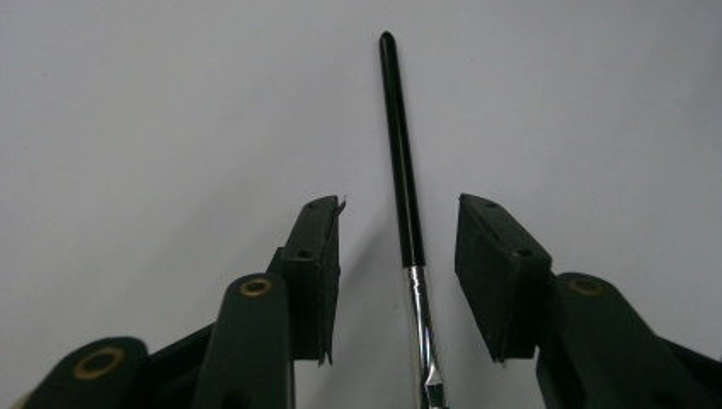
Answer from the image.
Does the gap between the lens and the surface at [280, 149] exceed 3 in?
yes

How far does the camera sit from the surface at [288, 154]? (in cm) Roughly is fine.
14 cm

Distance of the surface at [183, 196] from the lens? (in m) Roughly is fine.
0.14 m

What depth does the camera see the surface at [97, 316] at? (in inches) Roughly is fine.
5 in

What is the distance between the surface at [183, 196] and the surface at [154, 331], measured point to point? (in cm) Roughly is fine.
5 cm

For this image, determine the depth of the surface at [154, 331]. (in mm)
124 mm

